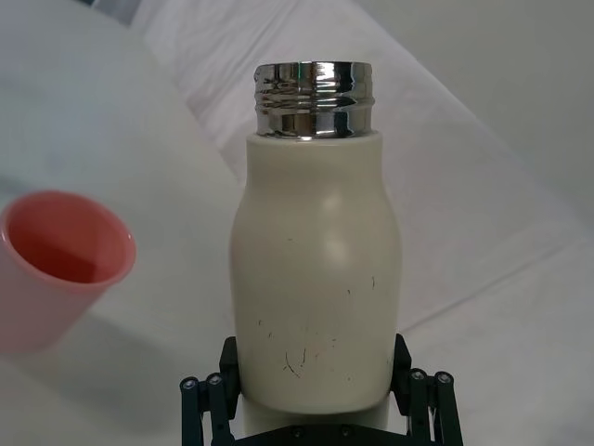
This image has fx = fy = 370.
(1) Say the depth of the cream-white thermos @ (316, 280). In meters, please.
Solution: 0.117 m
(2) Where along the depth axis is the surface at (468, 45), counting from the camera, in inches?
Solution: 27.7 in
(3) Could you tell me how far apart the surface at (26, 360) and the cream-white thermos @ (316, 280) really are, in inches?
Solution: 8.1 in
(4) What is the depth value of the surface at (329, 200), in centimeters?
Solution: 11.4 cm
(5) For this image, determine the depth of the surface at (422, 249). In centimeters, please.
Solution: 50.0 cm
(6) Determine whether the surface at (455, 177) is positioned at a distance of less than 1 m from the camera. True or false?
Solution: true
